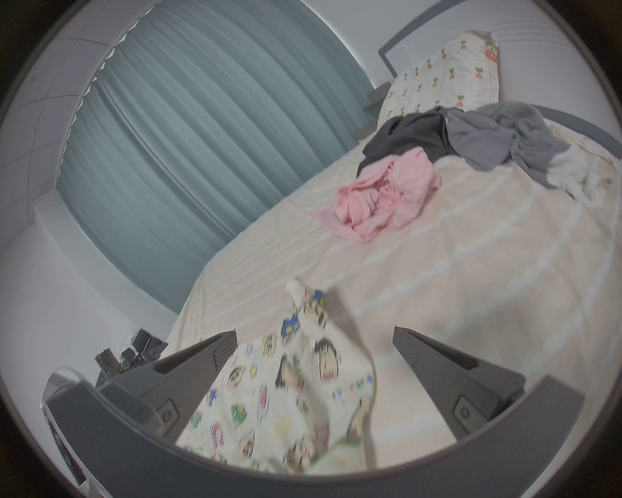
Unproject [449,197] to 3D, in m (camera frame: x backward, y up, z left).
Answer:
(-0.241, 0.092, -0.250)

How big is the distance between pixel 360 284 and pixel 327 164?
1212mm

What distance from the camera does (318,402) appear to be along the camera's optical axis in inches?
6.17

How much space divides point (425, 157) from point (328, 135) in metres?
1.093

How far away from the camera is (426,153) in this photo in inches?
12.26

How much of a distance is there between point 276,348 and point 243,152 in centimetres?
129.1

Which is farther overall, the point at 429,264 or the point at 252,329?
the point at 252,329

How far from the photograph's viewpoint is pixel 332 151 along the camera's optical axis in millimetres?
1184

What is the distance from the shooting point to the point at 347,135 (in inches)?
46.21

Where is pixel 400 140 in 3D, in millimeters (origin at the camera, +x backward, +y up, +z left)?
(-313, 245, -204)

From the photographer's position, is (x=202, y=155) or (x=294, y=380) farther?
(x=202, y=155)

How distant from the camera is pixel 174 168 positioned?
103.8 cm

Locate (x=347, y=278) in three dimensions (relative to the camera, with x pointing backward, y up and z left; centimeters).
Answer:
(-27.4, -4.9, -6.2)

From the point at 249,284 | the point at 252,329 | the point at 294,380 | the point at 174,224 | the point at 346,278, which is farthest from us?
the point at 174,224

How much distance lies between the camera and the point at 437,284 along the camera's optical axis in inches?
6.72

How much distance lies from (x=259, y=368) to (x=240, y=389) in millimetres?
60

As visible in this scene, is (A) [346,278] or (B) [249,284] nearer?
(A) [346,278]

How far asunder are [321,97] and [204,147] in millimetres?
951

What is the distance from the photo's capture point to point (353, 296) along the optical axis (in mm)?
242

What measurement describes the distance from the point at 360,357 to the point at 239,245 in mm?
941

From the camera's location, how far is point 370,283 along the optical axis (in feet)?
0.783

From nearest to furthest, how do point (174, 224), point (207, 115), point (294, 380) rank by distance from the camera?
point (294, 380), point (207, 115), point (174, 224)

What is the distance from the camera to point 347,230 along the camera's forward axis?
348 mm
